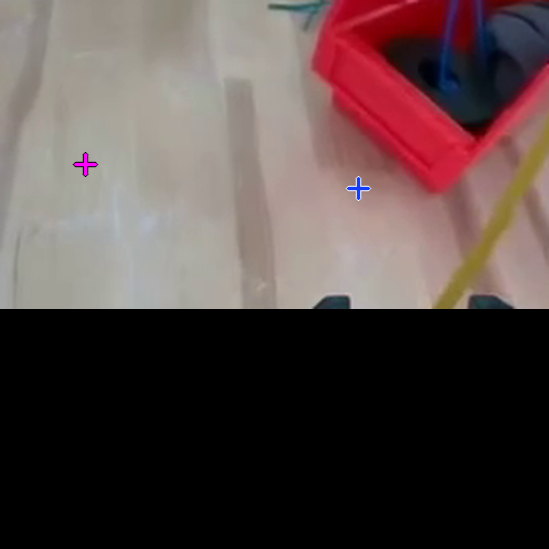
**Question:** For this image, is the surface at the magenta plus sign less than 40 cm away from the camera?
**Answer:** Yes.

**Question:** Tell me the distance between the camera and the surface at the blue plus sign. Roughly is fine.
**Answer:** 33 cm.

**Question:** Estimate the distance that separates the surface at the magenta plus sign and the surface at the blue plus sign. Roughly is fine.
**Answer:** 13 cm.

